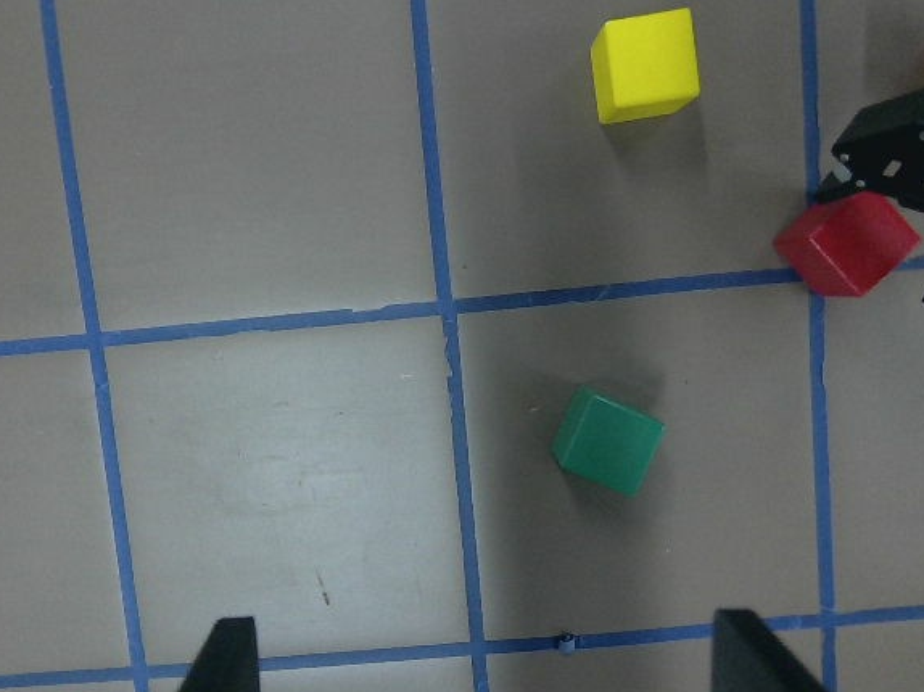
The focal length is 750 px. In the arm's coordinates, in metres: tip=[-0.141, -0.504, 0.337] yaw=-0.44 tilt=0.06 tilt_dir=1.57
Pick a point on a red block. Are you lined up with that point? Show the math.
Red block: at (844, 245)
Spot straight below the gripper: (456, 415)
Error right in the picture ≈ 0.227 m
Error up in the picture ≈ 0.104 m
Picture right, in the arm's axes = (cos(yaw), sin(yaw)) = (cos(-0.44), sin(-0.44)) = (0.905, -0.426)
Picture up, in the arm's axes = (-sin(yaw), cos(yaw)) = (0.426, 0.905)
Move = error right × picture right + error up × picture up = 0.227 × (0.905, -0.426) + 0.104 × (0.426, 0.905) = (0.250, -0.003) m
Goal = tip + move = (-0.141, -0.504) + (0.250, -0.003) = (0.109, -0.507) m
Length of the move = √(0.250² + (-0.003)²) = 0.250 m
Lined up (within 0.02 m)? 0.250 ≥ 0.02, so no
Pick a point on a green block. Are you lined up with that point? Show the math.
Green block: at (607, 440)
Spot straight below the gripper: (456, 415)
Error right in the picture ≈ 0.090 m
Error up in the picture ≈ -0.010 m
Picture right, in the arm's axes = (cos(yaw), sin(yaw)) = (cos(-0.44), sin(-0.44)) = (0.905, -0.426)
Picture up, in the arm's axes = (-sin(yaw), cos(yaw)) = (0.426, 0.905)
Move = error right × picture right + error up × picture up = 0.090 × (0.905, -0.426) + (-0.010) × (0.426, 0.905) = (0.077, -0.047) m
Goal = tip + move = (-0.141, -0.504) + (0.077, -0.047) = (-0.064, -0.551) m
Length of the move = √(0.077² + (-0.047)²) = 0.090 m
Lined up (within 0.02 m)? 0.090 ≥ 0.02, so no
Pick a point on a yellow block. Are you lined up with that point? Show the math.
Yellow block: at (644, 53)
Spot straight below the gripper: (456, 415)
Error right in the picture ≈ 0.110 m
Error up in the picture ≈ 0.214 m
Picture right, in the arm's axes = (cos(yaw), sin(yaw)) = (cos(-0.44), sin(-0.44)) = (0.905, -0.426)
Picture up, in the arm's axes = (-sin(yaw), cos(yaw)) = (0.426, 0.905)
Move = error right × picture right + error up × picture up = 0.110 × (0.905, -0.426) + 0.214 × (0.426, 0.905) = (0.191, 0.147) m
Goal = tip + move = (-0.141, -0.504) + (0.191, 0.147) = (0.050, -0.357) m
Length of the move = √(0.191² + 0.147²) = 0.241 m
Lined up (within 0.02 m)? 0.241 ≥ 0.02, so no
